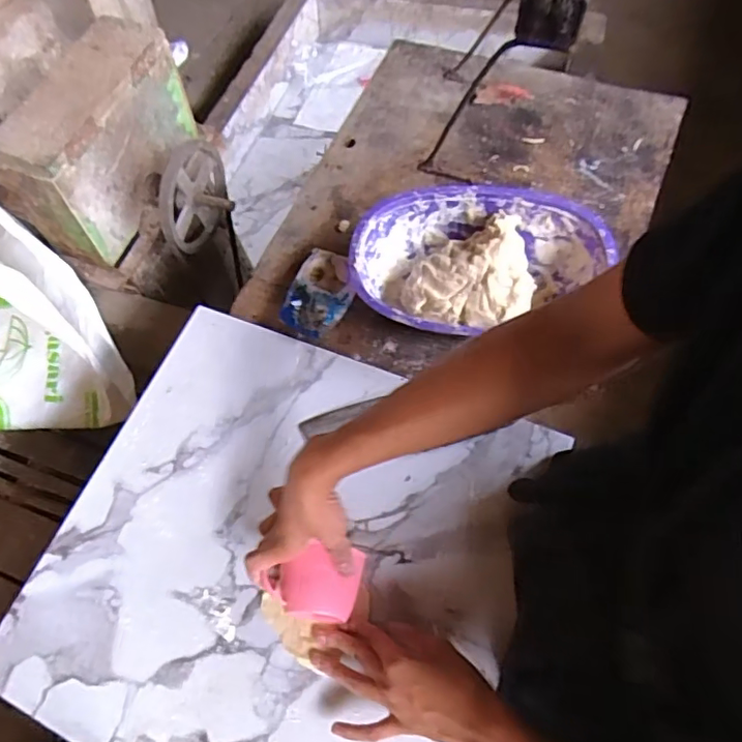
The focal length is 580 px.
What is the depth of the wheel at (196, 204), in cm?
107.2
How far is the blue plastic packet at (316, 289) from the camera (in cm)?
75.7
